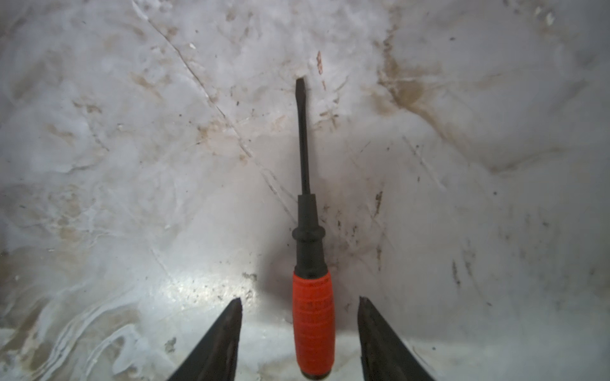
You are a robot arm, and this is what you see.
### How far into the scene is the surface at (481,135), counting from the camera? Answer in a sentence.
The estimated depth of the surface at (481,135) from the camera is 3.8 inches.

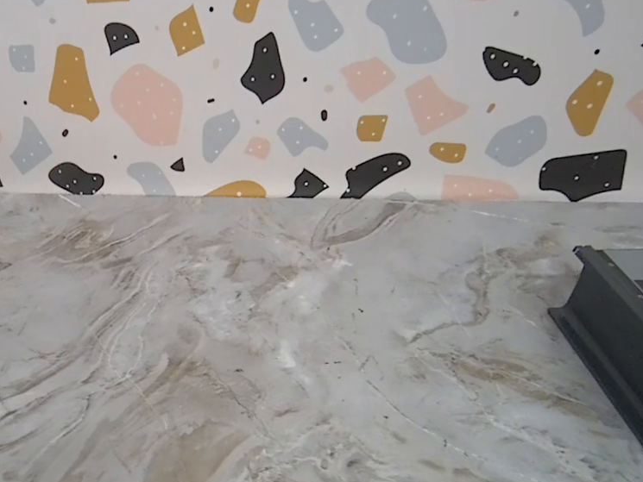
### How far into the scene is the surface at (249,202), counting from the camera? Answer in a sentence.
The estimated depth of the surface at (249,202) from the camera is 18.6 inches.

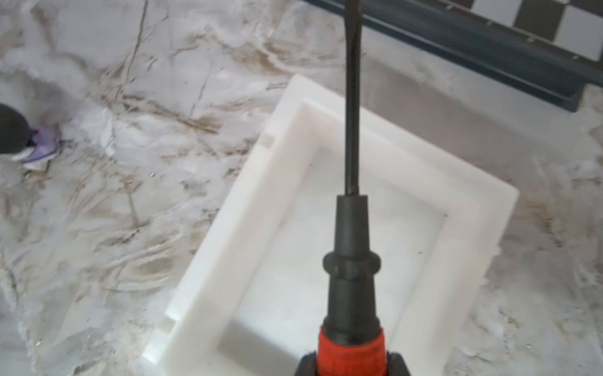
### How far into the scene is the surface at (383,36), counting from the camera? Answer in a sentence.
The estimated depth of the surface at (383,36) from the camera is 9.6 inches.

